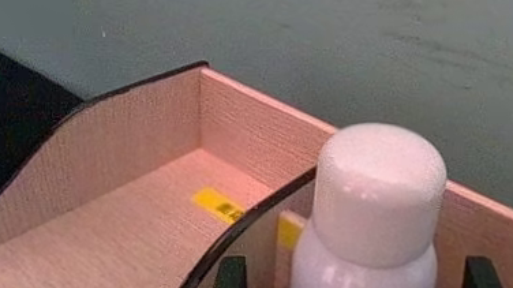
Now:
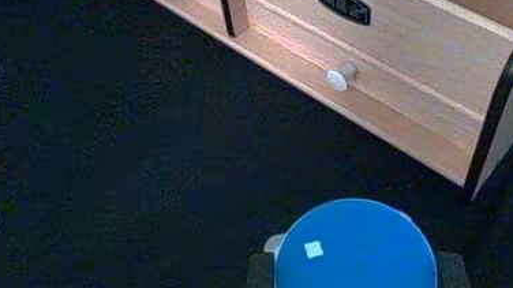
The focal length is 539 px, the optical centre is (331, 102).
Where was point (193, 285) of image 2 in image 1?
out of view
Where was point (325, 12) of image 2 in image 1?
out of view
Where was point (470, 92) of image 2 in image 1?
out of view
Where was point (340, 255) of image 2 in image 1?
out of view
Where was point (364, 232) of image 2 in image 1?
out of view
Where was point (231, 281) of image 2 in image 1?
out of view
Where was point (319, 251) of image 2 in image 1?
out of view
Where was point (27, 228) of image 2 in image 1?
out of view
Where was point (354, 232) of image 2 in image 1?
out of view
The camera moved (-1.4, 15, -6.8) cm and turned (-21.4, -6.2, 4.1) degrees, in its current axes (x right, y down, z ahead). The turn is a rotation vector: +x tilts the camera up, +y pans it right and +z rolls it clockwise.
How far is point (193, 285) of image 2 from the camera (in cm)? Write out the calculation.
Match in image 1: out of view, so can't triangulate
Depth: about 23.1 cm
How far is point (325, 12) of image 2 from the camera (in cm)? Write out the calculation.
Match in image 1: out of view, so can't triangulate
Depth: about 25.7 cm
